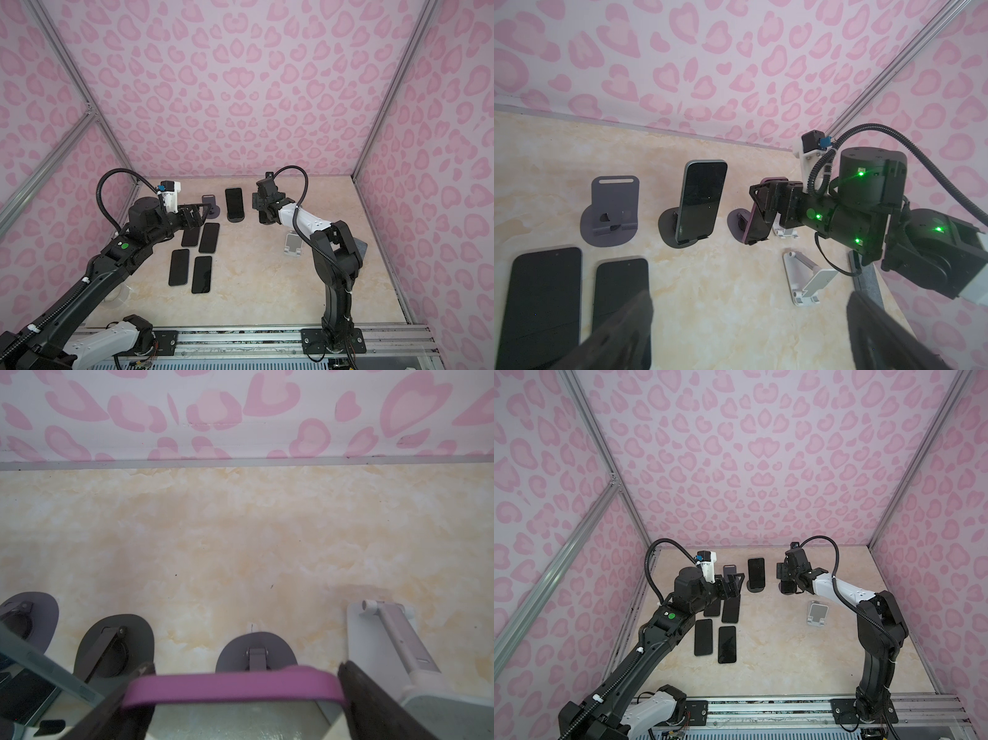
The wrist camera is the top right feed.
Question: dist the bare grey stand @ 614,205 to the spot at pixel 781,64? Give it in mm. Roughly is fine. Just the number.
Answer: 489

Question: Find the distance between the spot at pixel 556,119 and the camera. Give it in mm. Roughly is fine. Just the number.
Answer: 425

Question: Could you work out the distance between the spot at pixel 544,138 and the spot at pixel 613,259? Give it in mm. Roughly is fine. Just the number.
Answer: 254

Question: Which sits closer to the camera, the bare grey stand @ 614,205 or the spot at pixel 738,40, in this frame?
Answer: bare grey stand @ 614,205

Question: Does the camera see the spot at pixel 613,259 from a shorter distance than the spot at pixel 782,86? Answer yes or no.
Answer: yes

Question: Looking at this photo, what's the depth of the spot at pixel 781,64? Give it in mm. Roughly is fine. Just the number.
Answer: 537

